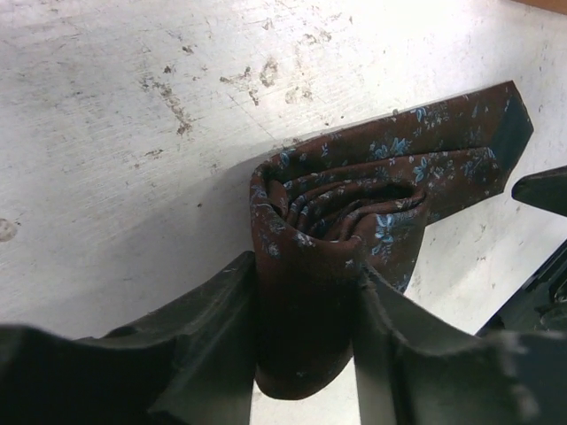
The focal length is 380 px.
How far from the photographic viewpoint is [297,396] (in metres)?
0.136

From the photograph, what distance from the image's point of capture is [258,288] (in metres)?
0.125

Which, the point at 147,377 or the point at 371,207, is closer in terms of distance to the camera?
the point at 147,377

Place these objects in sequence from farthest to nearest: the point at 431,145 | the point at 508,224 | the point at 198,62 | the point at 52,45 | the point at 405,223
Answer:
the point at 508,224 → the point at 431,145 → the point at 405,223 → the point at 198,62 → the point at 52,45

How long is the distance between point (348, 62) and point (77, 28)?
0.104 meters

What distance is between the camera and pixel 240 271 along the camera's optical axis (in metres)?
0.120

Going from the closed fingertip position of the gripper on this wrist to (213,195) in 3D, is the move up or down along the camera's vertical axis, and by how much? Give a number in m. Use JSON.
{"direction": "up", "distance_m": 0.025}

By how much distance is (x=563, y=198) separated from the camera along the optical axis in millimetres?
193

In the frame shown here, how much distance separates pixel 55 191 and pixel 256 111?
7.3 centimetres

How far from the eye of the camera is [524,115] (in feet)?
0.826

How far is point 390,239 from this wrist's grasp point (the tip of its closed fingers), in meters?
0.036

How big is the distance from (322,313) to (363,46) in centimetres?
12.0

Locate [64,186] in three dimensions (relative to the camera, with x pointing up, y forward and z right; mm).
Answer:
(8, 121, -66)

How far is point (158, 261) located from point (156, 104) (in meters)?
0.055

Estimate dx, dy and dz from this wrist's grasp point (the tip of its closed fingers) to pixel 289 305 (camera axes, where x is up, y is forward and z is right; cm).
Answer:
(-1.0, -2.9, -0.6)

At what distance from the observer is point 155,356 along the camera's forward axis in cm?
5.4

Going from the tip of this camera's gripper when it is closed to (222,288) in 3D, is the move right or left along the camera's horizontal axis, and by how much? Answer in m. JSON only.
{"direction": "left", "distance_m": 0.024}

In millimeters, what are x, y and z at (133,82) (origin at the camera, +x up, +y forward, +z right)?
(40, 123, -46)

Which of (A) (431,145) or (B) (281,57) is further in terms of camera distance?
(A) (431,145)

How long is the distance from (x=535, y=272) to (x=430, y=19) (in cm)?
32.7

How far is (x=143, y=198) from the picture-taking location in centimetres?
13.5

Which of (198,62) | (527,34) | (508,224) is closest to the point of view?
(198,62)

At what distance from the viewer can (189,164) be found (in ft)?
0.461

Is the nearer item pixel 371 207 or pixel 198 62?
pixel 198 62

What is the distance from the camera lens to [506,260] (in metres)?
0.320

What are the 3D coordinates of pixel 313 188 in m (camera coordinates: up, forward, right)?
(0.010, 0.160, 0.013)

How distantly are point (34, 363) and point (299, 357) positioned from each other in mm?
100
